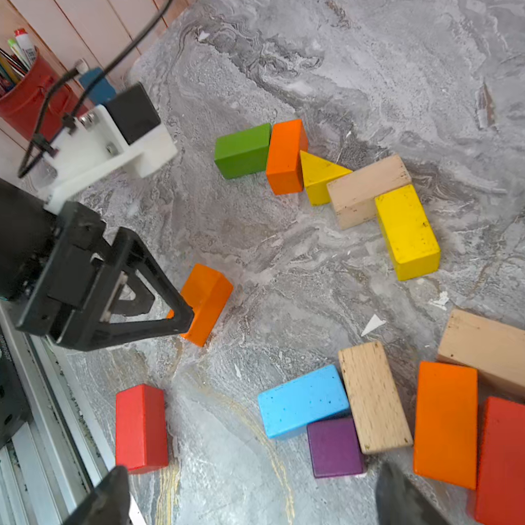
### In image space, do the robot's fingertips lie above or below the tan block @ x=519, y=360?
below

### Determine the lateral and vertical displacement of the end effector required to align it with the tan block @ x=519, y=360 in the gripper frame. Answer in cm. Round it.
right 15, down 3

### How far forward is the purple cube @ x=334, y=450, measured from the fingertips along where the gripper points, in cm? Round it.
8

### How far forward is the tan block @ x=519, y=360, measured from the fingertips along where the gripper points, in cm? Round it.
9

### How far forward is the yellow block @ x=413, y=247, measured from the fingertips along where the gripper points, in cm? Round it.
17

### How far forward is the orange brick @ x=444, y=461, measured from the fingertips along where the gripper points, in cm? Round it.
7

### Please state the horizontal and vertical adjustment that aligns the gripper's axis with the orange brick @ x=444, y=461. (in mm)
right 101, down 73

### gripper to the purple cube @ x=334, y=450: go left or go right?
right

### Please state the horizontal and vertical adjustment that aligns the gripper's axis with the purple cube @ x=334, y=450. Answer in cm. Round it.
right 5, down 9

